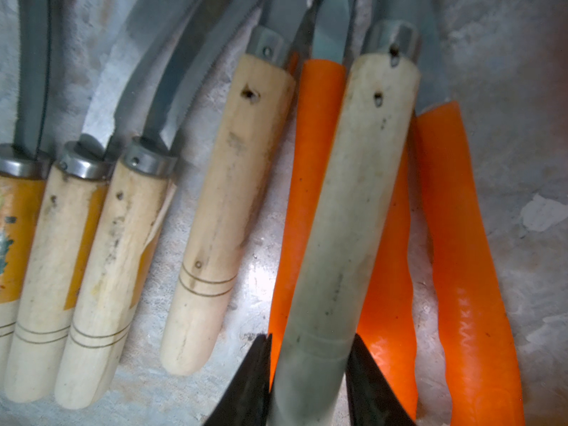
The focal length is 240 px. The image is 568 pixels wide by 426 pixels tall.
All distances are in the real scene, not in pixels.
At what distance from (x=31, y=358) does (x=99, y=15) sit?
153 mm

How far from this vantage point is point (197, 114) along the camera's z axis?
10.4 cm

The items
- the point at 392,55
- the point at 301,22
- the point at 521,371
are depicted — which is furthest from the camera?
the point at 521,371

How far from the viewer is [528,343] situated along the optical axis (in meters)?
0.101

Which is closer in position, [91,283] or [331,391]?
[331,391]

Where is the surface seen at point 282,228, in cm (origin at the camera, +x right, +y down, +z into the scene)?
(0.0, 0.6, 11.0)

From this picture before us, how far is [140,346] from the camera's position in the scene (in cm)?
14.7

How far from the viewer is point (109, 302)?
11.2 cm

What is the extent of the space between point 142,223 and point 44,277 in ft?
0.187

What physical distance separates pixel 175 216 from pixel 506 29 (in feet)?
0.486

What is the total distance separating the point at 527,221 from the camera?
0.089 m

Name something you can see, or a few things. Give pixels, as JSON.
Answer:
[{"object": "smooth pale wooden-handled sickle", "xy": [347, 221]}]

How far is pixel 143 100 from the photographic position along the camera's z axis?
10.7cm

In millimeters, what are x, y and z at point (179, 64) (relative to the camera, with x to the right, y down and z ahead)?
(-39, -52, 93)

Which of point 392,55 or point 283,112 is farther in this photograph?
point 283,112

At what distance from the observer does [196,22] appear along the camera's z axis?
91mm

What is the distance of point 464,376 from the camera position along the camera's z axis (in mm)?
95

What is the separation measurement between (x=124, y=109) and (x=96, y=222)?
0.155 ft
